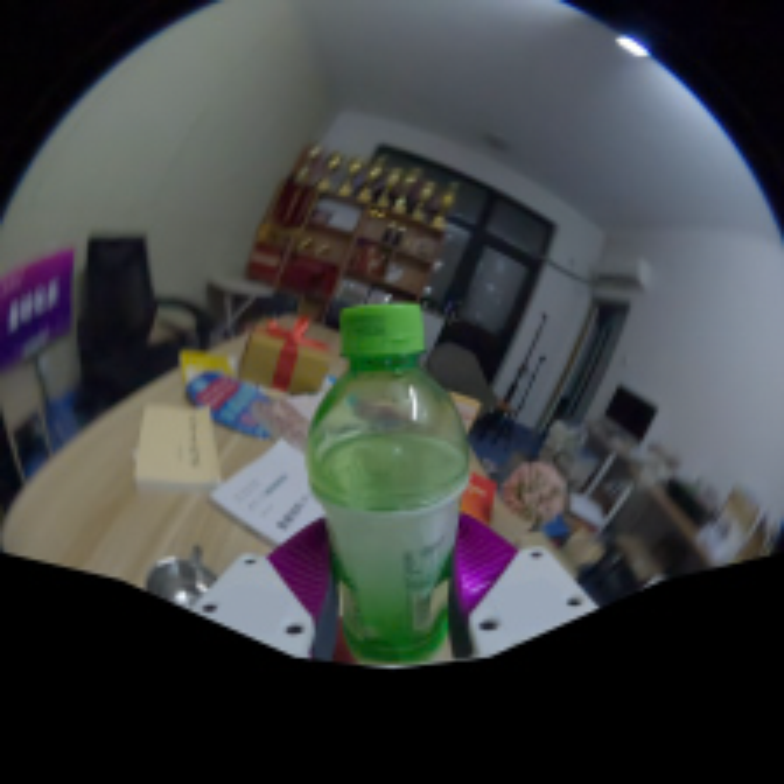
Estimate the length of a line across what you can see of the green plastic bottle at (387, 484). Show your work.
Real size: about 4.7 cm
Endpoints: (309, 484), (463, 484)
Size in pixels = 463 - 309 = 154 px
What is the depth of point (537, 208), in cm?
277.3
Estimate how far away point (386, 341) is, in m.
0.09
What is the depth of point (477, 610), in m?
0.07
